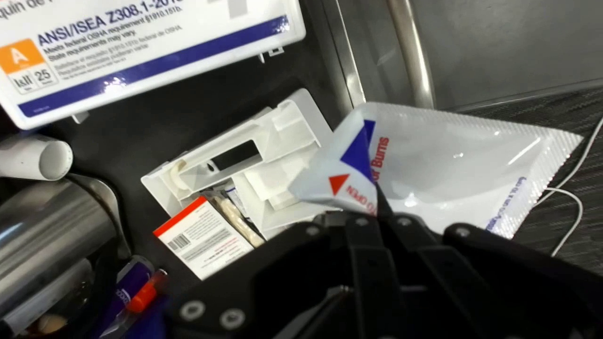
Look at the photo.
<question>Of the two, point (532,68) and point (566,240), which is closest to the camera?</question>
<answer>point (532,68)</answer>
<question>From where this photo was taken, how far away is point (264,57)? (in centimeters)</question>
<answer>32.5</answer>
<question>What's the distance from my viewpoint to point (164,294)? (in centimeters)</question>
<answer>60.4</answer>
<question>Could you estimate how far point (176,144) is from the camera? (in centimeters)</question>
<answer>41.8</answer>
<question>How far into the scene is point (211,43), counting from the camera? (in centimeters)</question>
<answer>25.3</answer>
